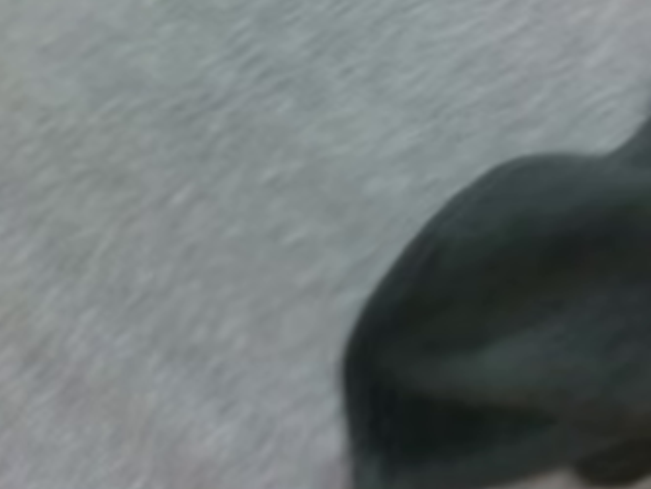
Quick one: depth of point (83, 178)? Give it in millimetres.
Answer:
about 408mm
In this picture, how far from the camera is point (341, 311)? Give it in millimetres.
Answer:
about 373mm
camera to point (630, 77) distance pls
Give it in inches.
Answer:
about 15.3in
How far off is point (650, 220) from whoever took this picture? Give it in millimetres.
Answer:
about 365mm
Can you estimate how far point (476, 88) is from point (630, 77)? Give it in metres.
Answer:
about 0.049m
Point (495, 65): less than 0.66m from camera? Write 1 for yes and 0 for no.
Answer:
1
